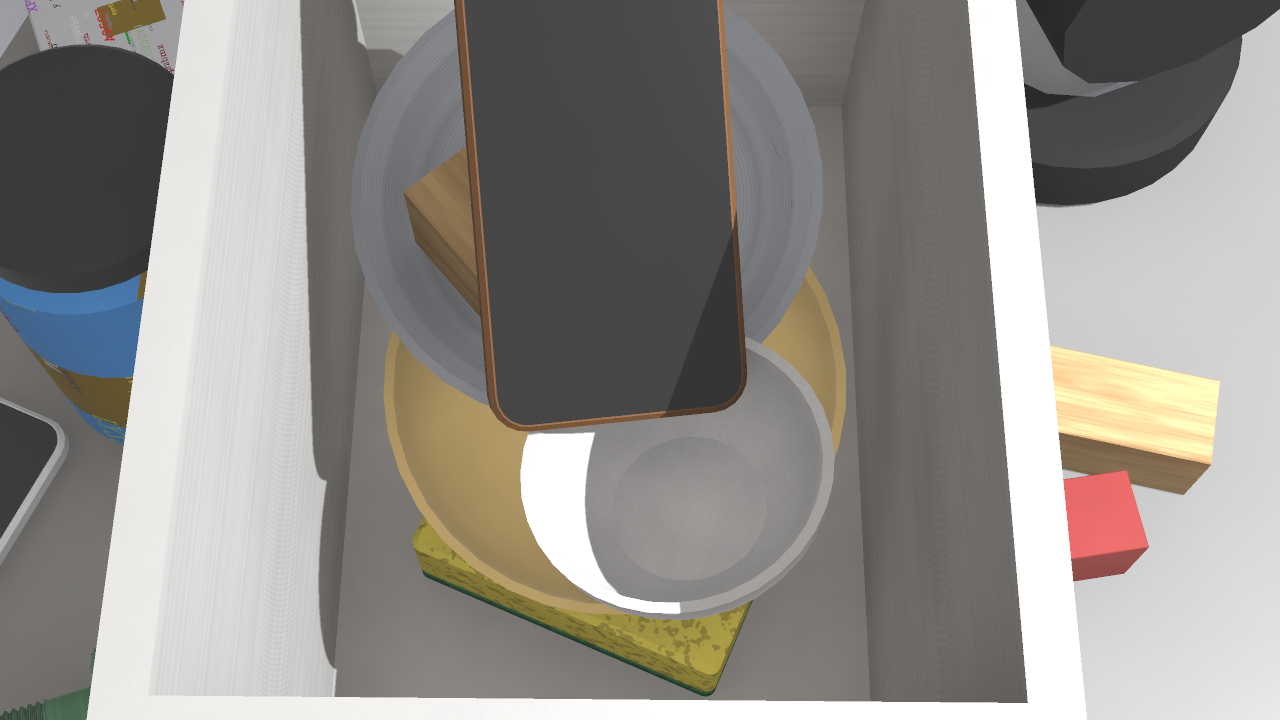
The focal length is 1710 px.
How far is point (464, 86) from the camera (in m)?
0.445
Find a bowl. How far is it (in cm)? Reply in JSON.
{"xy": [685, 498], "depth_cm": 48.3}
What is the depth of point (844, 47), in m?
0.618
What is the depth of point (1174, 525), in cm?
59.2
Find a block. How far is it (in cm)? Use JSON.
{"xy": [1133, 419], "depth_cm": 57.4}
